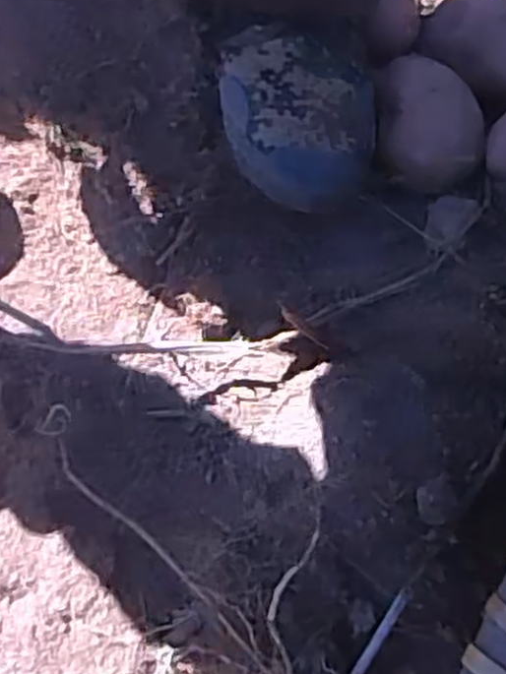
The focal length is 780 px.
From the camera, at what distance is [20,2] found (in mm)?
502

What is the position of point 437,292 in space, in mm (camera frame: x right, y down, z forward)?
(105, -25, 431)

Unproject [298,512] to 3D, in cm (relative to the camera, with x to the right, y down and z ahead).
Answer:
(2.2, 8.2, 36.6)

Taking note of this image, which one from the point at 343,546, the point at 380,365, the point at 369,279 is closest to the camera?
the point at 343,546

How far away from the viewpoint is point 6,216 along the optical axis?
0.484m

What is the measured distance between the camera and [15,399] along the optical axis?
45.4 cm

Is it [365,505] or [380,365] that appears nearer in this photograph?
[365,505]

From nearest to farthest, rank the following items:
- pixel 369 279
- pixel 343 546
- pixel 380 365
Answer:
1. pixel 343 546
2. pixel 380 365
3. pixel 369 279

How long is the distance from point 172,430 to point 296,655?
0.478 feet

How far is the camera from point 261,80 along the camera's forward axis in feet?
1.445

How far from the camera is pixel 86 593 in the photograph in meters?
0.386

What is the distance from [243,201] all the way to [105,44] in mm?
133

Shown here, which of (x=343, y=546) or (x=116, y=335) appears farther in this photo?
(x=116, y=335)

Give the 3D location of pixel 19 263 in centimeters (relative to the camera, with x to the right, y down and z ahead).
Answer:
(-13.9, -4.5, 49.0)

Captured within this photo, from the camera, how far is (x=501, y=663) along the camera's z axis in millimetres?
226

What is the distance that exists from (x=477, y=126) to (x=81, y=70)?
0.247 meters

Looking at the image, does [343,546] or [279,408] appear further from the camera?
[279,408]

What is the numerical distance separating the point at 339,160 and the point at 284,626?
24.5 centimetres

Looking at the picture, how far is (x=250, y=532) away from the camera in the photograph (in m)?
0.372

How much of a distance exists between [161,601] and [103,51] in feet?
1.080

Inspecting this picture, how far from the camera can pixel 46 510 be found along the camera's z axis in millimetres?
413

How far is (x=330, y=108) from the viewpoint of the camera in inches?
17.40

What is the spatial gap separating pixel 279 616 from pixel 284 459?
0.076m
